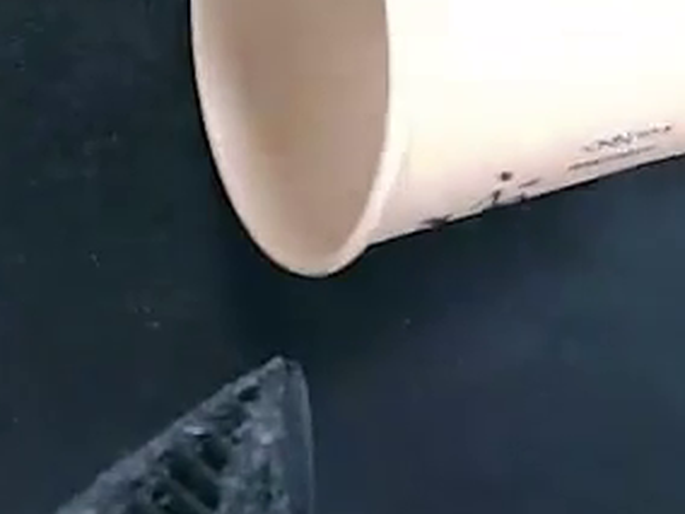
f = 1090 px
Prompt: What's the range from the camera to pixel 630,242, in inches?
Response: 9.7 inches.

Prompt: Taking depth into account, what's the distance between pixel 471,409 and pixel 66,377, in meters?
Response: 0.086 meters.

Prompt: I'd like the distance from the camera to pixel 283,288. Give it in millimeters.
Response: 222 millimeters.

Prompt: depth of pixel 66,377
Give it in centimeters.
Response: 20.8 centimeters.

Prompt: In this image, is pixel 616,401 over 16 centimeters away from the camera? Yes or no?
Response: Yes.

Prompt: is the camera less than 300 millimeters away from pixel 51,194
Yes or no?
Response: Yes.

